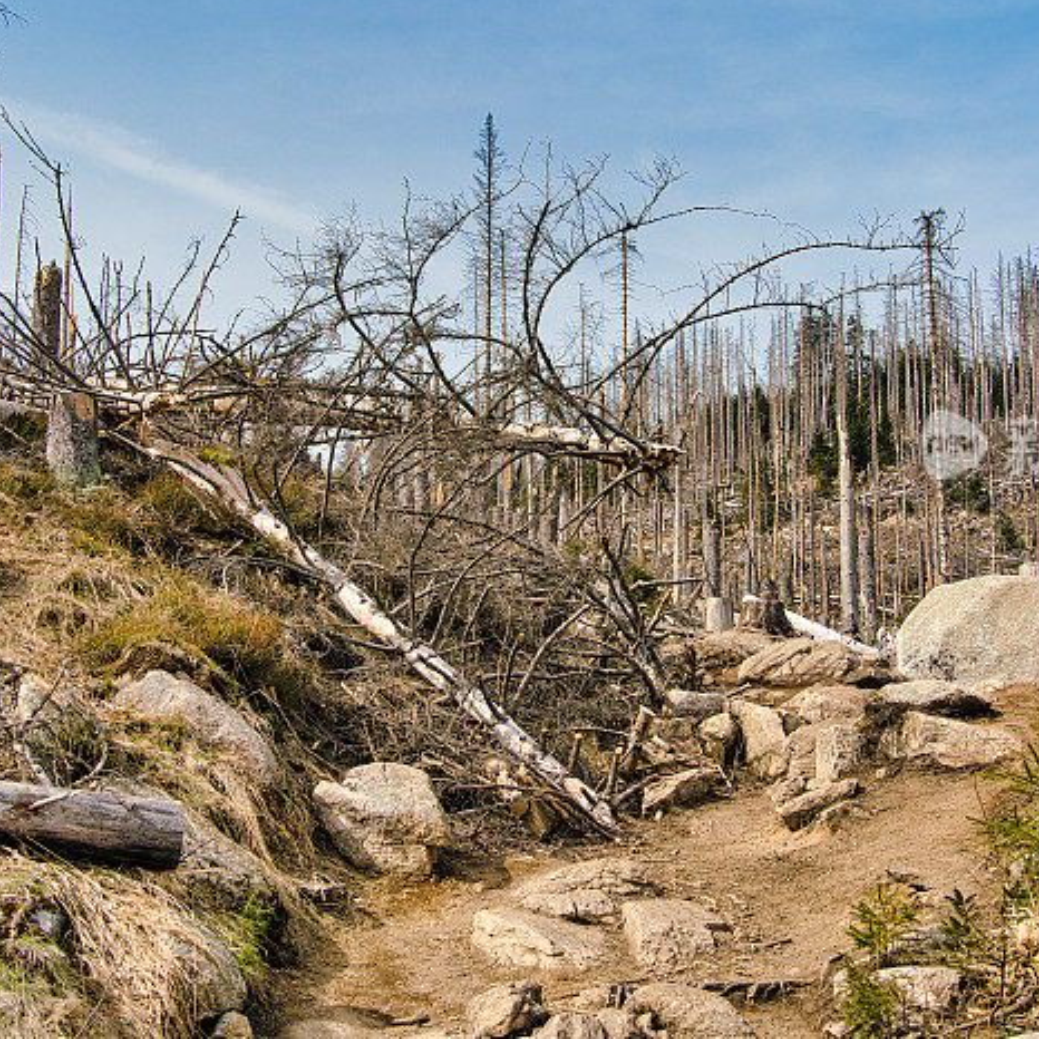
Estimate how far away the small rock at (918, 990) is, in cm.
363.2
